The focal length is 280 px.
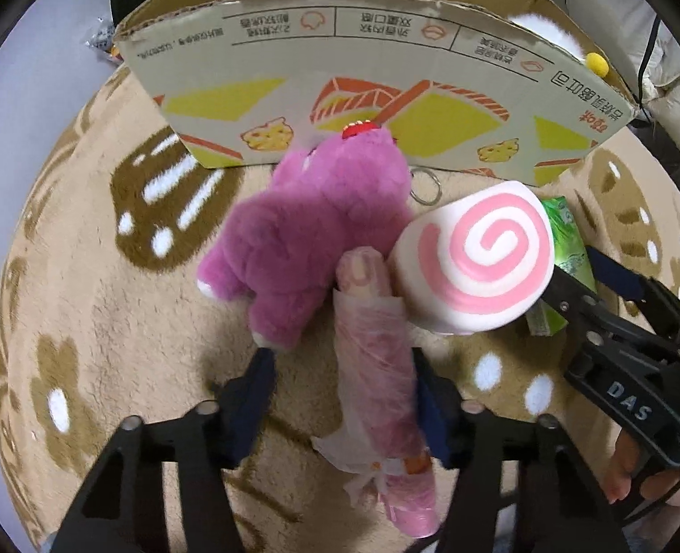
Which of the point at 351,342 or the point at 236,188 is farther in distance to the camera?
the point at 236,188

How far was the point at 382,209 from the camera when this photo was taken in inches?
4.47

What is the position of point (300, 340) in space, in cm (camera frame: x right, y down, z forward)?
(-2.0, 3.1, 13.4)

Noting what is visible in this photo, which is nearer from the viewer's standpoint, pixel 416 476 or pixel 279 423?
pixel 416 476

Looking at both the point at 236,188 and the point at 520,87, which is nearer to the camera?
the point at 520,87

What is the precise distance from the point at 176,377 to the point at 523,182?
251 mm

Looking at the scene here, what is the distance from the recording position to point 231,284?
0.384ft

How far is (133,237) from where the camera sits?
0.458 feet

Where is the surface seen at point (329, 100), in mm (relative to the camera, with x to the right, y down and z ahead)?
(-4, -75, 101)

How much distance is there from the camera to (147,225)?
0.142 m

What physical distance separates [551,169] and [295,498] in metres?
0.252

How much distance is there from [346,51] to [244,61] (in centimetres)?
3.7

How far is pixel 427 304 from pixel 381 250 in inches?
1.47

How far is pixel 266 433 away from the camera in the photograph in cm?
12.2

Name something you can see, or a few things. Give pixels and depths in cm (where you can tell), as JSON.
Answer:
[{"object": "keyring", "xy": [426, 192]}, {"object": "pink-swirl cushion", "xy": [482, 258], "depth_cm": 9.3}, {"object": "pink plastic-wrapped roll", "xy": [374, 362], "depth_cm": 9.2}, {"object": "purple plush", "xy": [316, 241], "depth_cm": 10.7}]

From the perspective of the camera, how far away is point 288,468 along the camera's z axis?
0.118 meters

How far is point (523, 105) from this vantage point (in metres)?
0.086

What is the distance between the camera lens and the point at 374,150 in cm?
10.5
